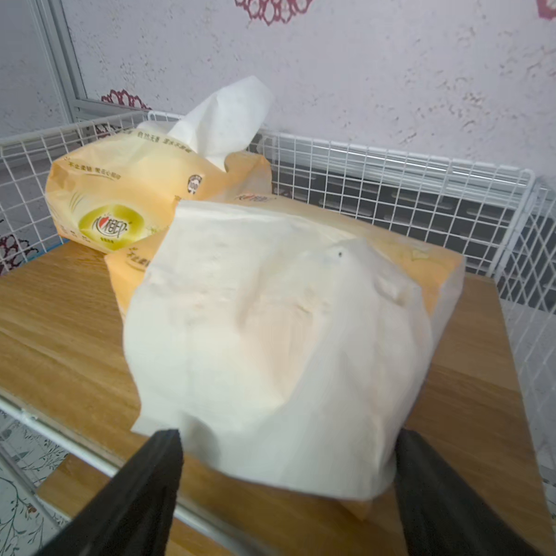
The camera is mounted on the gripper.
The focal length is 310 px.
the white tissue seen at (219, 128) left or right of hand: left
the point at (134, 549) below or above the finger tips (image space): below
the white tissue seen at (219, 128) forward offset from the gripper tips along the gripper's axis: 16.9 cm
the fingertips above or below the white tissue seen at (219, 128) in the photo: below
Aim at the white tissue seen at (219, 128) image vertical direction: up
